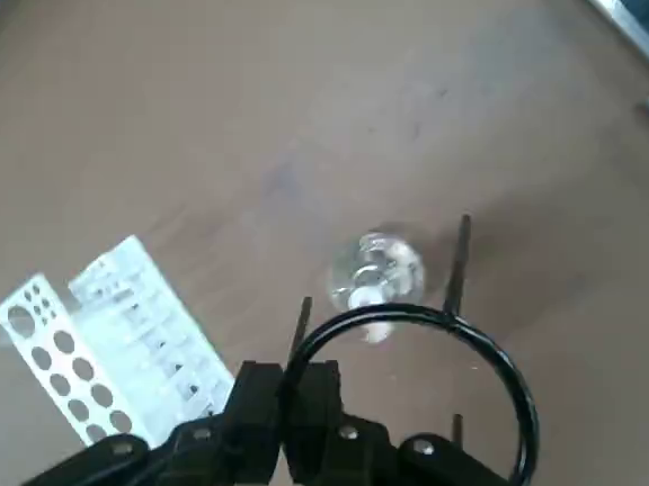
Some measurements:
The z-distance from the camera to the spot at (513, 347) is 37.6 centimetres.
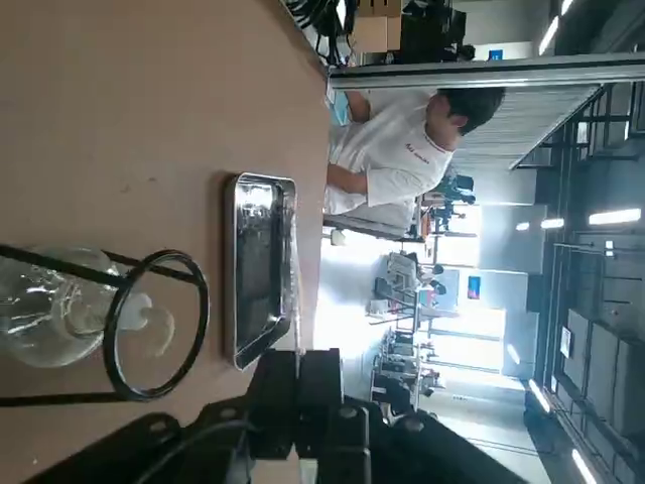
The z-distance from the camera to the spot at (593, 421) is 477.0 centimetres.
